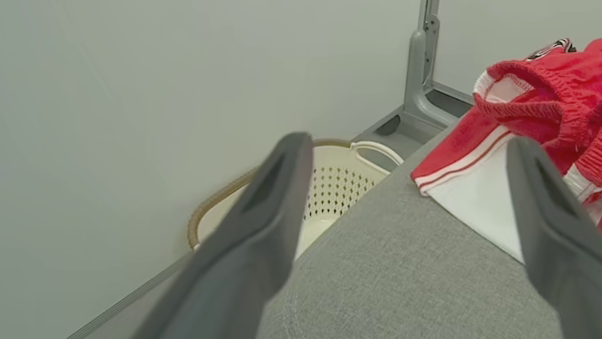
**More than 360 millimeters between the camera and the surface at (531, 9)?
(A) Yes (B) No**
(A)

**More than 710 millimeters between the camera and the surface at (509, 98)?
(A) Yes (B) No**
(B)

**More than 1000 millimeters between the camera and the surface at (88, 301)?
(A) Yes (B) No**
(B)

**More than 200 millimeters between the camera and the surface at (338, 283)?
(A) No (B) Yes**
(B)

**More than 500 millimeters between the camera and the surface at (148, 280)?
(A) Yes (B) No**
(A)

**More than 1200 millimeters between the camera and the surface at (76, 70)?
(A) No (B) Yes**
(A)

